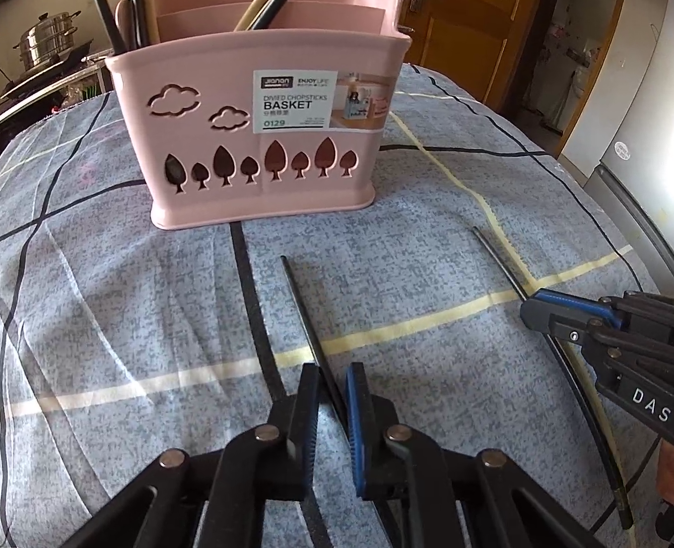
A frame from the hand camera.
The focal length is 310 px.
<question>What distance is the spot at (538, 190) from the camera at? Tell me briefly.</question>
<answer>24.6 cm, roughly.</answer>
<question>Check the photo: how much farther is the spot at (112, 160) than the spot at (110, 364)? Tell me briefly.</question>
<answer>Around 9.2 cm deeper.</answer>
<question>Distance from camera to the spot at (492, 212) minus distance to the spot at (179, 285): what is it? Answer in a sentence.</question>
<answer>I'd say 6.7 cm.</answer>
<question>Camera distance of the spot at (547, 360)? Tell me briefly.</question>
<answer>13.9 cm, roughly.</answer>
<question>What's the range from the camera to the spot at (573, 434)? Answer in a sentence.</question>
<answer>The camera is 11.3 cm from the spot at (573, 434).</answer>
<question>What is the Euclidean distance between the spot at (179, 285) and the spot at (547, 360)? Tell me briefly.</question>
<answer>20.0 cm or so.</answer>
